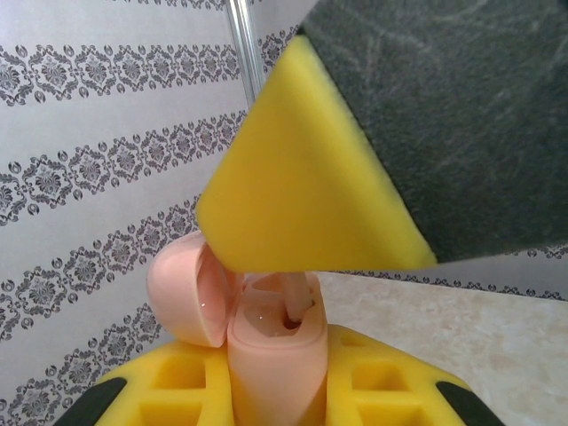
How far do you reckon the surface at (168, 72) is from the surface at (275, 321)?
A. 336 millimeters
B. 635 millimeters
B. 635 millimeters
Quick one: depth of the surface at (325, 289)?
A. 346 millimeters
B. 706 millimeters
B. 706 millimeters
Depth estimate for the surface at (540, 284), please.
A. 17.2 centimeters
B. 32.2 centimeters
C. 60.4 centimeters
C. 60.4 centimeters
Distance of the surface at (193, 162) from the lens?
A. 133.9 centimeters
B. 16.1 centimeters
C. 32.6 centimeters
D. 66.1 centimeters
D. 66.1 centimeters
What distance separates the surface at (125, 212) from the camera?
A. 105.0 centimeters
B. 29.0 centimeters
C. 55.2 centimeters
C. 55.2 centimeters
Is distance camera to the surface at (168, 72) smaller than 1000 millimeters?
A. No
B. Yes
B. Yes
